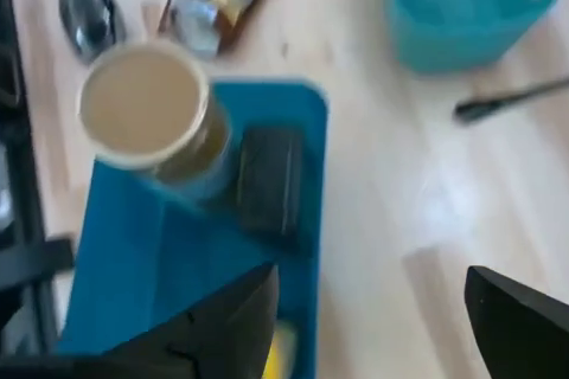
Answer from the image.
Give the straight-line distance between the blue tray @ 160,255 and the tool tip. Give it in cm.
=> 19.8 cm
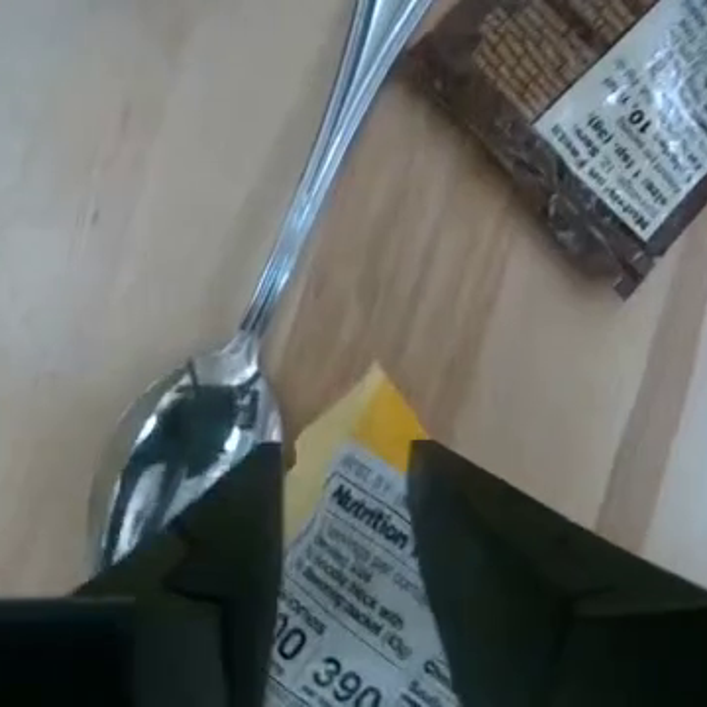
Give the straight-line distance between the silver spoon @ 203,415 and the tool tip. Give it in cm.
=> 3.6 cm
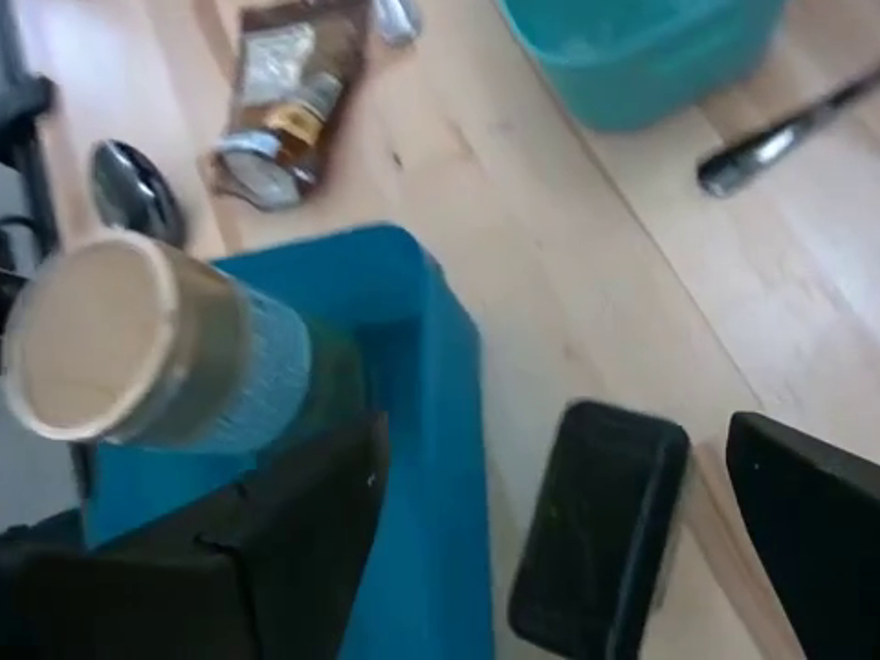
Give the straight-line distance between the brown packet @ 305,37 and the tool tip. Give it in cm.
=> 29.5 cm
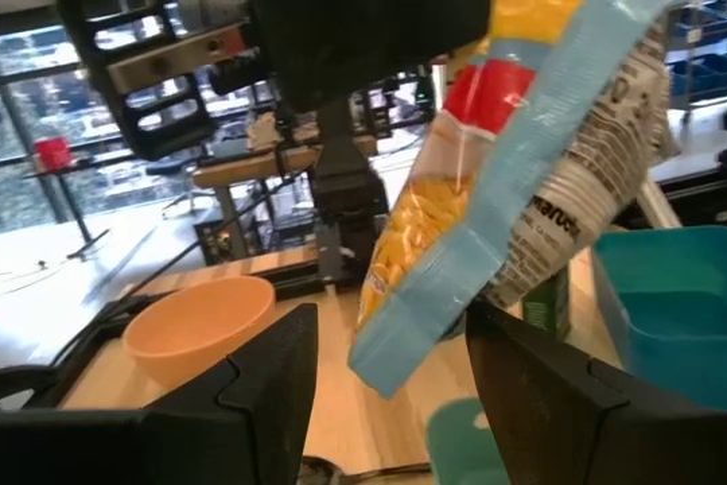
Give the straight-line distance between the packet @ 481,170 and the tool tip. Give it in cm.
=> 4.2 cm
